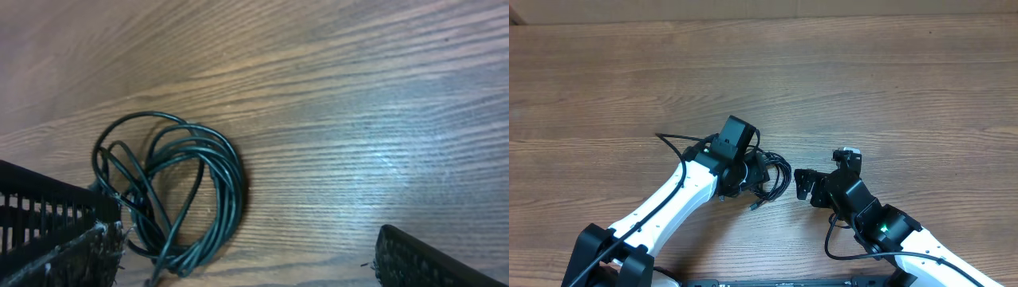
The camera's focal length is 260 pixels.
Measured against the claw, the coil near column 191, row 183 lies left.
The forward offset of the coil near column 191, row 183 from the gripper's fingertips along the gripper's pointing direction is 126 millimeters.
